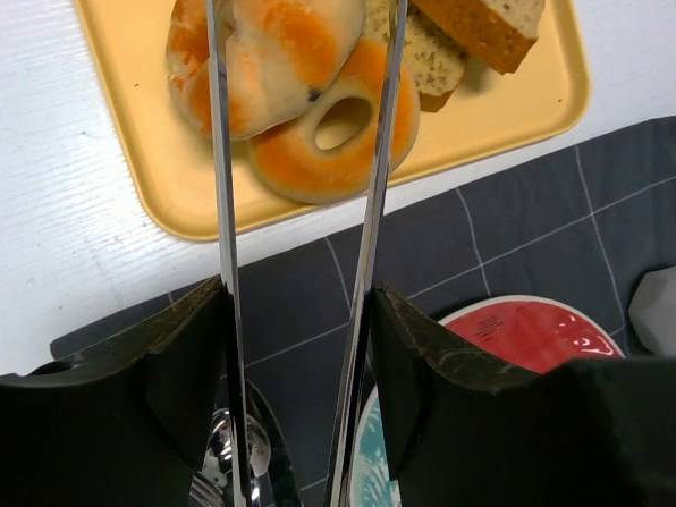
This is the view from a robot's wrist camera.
Q1. Which way, right or left, should you tell someone standing behind the camera and facing the same way to turn so the yellow tray near (496,115) is straight ahead? Answer in JSON.
A1. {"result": "right"}

Q2. Which half of the picture would contain the part of the yellow tray near (496,115), left or right, after a flip that keeps the top and bottom edges where they are? Answer in JSON.
A2. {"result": "left"}

